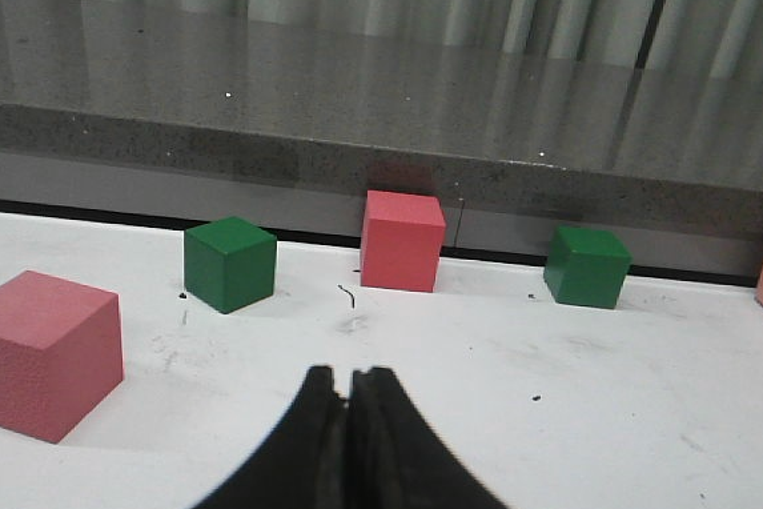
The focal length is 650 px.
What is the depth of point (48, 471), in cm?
32.0
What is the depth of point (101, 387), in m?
0.37
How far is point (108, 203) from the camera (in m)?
0.57
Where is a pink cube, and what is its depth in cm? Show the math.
Position in the image: (35, 357)
Edges: (11, 428), (52, 278)
Size in pixels = √((52 − 11)² + (428 − 278)²) = 156 px
Physical size ≈ 8.1 cm
Distance = focal length × physical size / size in pixels = 650 × 8.1 / 156 = 33.8 cm
